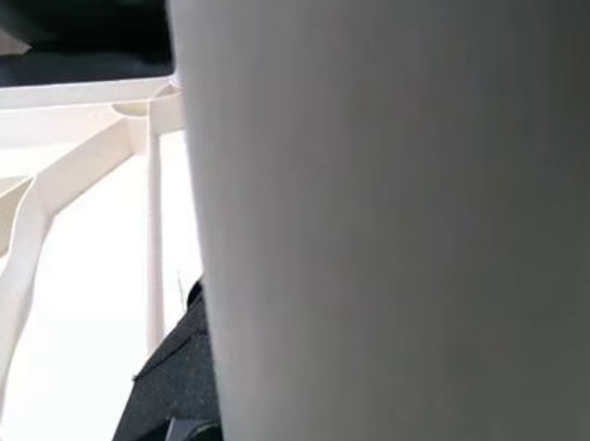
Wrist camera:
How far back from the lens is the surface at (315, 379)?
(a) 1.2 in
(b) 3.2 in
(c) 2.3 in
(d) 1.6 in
c
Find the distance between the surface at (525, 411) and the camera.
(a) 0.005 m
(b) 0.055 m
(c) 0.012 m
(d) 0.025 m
b
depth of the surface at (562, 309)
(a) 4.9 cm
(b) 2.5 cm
a
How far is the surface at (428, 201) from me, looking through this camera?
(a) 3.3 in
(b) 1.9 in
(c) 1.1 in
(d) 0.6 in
b
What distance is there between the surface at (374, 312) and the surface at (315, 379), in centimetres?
1.0 cm
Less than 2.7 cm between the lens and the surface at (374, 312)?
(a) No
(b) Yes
a
